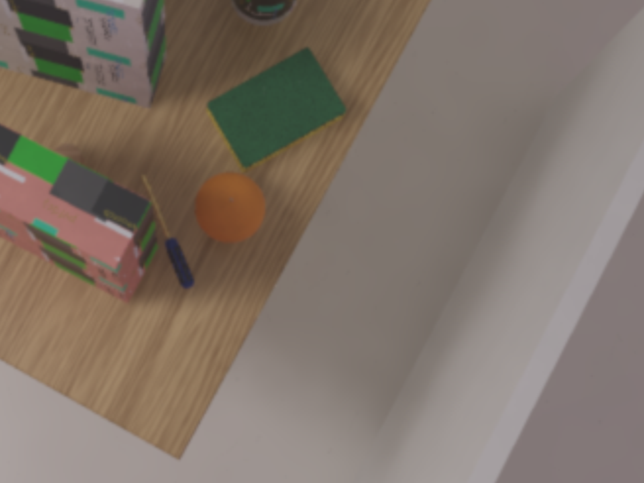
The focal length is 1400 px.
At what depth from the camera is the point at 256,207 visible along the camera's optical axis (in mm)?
1278

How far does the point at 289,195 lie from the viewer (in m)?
1.336

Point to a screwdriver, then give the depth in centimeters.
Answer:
(171, 246), 130.5 centimeters

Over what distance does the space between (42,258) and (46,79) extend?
0.176m

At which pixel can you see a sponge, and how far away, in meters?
[275,110], 1.321 meters

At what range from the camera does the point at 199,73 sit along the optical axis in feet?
4.420

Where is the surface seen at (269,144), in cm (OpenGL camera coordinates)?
(-4.9, 9.1, -131.5)

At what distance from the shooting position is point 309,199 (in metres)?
1.338

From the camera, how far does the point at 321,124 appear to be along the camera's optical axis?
1.323 meters

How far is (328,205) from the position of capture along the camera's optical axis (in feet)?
6.629

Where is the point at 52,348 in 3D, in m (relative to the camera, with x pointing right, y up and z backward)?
(-0.252, -0.100, -1.291)

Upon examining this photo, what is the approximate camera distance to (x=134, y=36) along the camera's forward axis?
1117mm

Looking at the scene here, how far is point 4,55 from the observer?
128.2 centimetres
